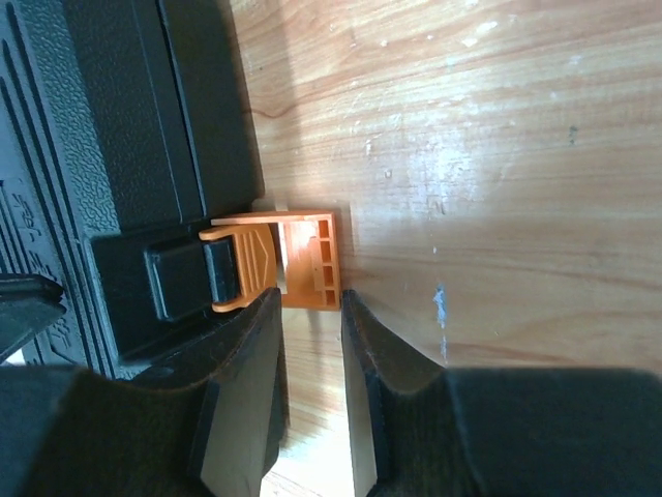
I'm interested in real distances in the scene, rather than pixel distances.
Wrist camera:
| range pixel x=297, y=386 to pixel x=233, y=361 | 11 centimeters |
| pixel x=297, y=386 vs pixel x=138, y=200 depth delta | 6 centimeters |
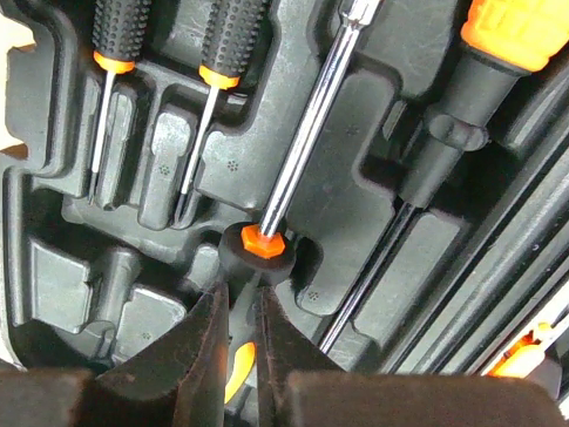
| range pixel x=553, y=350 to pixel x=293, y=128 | 11 centimeters |
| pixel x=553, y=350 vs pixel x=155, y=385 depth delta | 7 centimeters |
